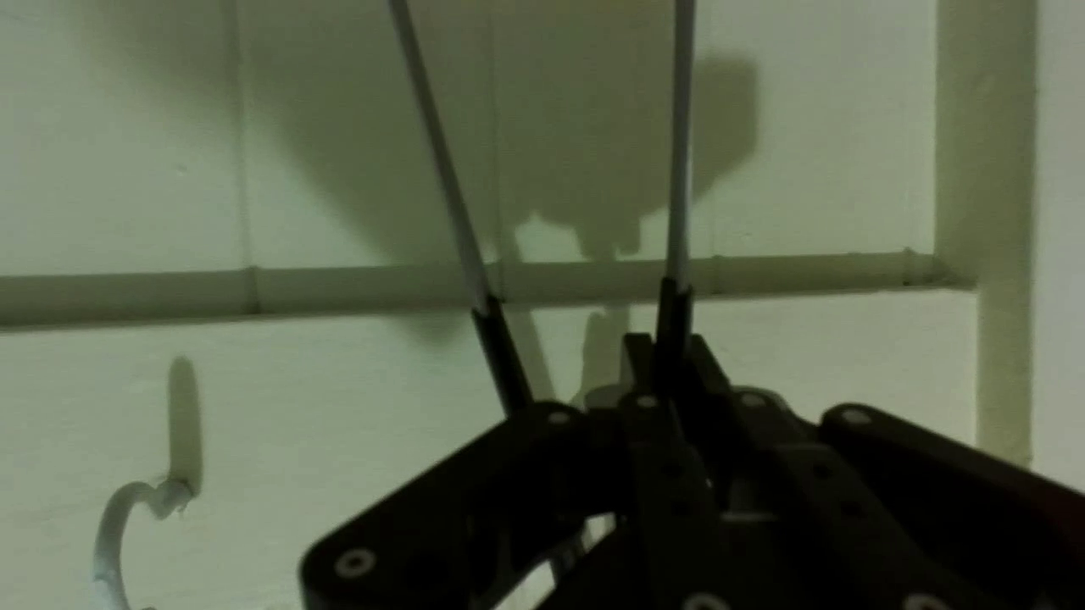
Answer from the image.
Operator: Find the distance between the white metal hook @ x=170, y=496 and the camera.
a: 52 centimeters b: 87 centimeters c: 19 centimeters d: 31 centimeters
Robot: c
